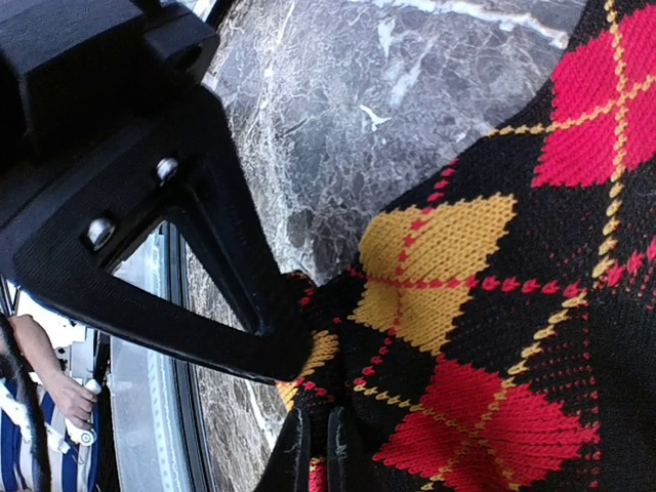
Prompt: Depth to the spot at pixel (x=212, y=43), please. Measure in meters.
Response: 0.070m

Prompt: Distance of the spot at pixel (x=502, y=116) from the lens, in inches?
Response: 2.9in

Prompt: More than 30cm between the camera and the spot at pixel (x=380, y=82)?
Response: no

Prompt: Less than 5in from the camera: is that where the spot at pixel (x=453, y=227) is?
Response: yes

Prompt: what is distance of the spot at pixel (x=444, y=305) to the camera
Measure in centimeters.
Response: 6.7cm

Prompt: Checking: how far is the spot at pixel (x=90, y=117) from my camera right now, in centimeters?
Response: 6.0cm

